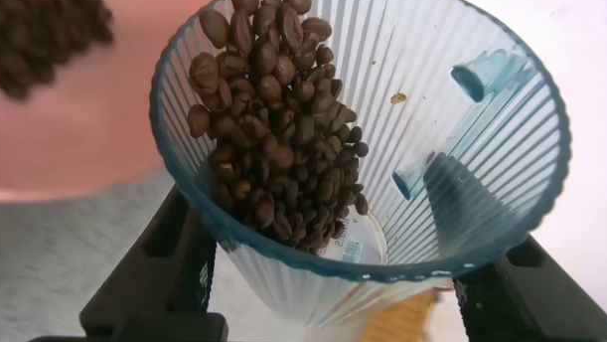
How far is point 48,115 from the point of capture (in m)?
0.12

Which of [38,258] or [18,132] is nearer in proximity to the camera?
[18,132]

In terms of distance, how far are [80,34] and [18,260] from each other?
4.23 inches

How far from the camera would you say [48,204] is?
0.15m

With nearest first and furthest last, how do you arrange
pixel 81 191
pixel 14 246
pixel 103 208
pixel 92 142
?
pixel 81 191, pixel 92 142, pixel 14 246, pixel 103 208

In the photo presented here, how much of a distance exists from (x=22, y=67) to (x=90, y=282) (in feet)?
0.39

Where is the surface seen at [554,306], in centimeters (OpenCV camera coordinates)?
(5.5, 3.0, 7.0)

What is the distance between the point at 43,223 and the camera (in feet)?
0.50

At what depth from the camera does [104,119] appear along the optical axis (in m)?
0.13

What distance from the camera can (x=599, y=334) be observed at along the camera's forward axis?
0.06 m

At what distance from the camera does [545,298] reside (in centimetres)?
7.2

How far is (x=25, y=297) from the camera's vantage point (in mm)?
152

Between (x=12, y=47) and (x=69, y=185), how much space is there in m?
0.07

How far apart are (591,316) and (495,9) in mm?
374

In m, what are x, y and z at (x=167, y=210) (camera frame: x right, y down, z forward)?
(-0.038, 0.011, 0.091)

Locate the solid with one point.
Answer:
(273, 142)

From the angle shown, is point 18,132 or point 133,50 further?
point 133,50

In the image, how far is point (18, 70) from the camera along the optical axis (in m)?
0.12
